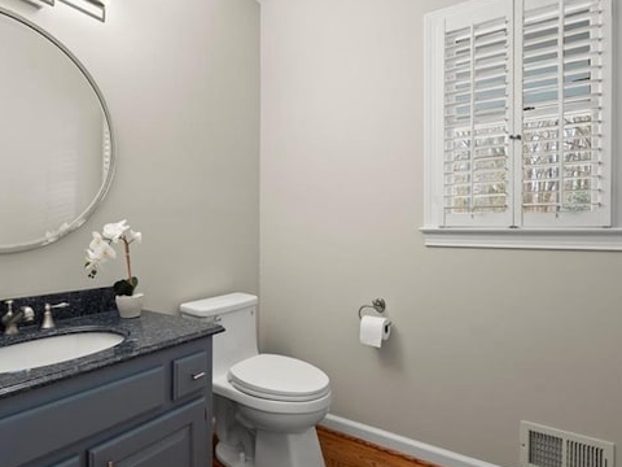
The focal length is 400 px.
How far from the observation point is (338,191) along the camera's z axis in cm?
230

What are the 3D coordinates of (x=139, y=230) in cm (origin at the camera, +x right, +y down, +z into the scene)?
(-81, -2, 184)

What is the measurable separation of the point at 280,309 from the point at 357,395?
0.66 m

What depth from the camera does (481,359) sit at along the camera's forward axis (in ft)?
6.42

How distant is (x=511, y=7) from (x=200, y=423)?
215 cm

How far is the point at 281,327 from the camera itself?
8.29 feet

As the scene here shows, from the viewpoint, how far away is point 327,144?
7.65 ft

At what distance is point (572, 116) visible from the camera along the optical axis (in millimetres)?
1712

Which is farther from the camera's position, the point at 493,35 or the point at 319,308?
the point at 319,308

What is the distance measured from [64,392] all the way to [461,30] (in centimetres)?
213

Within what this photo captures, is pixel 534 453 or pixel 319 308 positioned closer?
pixel 534 453

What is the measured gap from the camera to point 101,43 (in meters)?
1.65

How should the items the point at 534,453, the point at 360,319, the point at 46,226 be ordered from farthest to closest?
the point at 360,319 > the point at 534,453 > the point at 46,226

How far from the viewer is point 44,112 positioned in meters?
1.48

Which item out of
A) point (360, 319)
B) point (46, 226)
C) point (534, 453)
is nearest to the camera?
point (46, 226)

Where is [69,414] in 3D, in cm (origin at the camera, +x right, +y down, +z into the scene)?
(-62, 46, 101)

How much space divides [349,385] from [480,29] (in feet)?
6.35

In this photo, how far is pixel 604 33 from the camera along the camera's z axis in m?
1.65

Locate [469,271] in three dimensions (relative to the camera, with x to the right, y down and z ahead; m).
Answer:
(0.75, 0.18, 1.96)

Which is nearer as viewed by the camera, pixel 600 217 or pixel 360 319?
pixel 600 217

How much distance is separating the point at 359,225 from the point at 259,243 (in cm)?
71

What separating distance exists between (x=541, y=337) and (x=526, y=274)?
0.28m

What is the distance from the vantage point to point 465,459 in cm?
199
